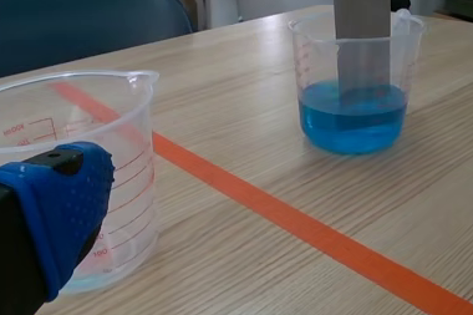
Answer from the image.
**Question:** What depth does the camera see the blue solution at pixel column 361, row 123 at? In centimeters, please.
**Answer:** 33.7 centimeters

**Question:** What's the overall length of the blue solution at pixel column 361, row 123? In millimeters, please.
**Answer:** 72 millimeters

